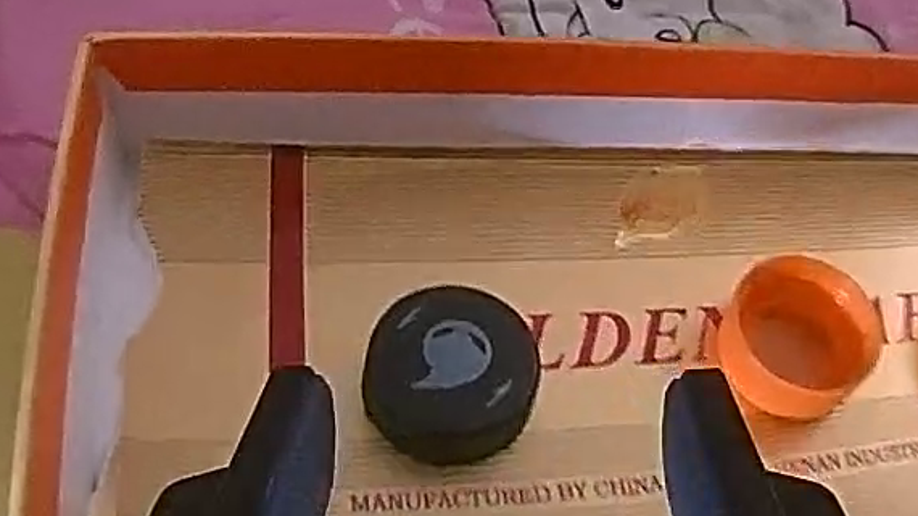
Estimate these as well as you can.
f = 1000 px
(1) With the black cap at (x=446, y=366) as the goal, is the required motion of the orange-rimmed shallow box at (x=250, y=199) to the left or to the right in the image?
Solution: right
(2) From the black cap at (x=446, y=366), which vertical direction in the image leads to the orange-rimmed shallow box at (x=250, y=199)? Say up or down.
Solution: up
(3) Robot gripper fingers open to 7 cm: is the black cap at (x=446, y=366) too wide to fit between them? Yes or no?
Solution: no
